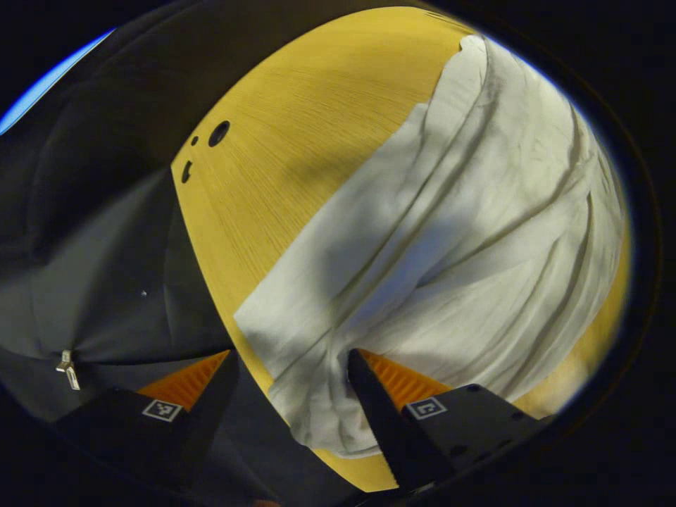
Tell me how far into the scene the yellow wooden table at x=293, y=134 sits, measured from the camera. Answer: Estimated at 191 mm.
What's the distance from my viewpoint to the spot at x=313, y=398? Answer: 129 mm, roughly.
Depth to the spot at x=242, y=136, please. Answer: Roughly 232 mm.
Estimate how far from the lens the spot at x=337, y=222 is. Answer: It's roughly 157 mm from the lens.
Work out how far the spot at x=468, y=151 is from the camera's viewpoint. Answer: 120 mm.
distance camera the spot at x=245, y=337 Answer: Close to 180 mm.
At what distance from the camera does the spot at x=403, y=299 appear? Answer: 128 mm.
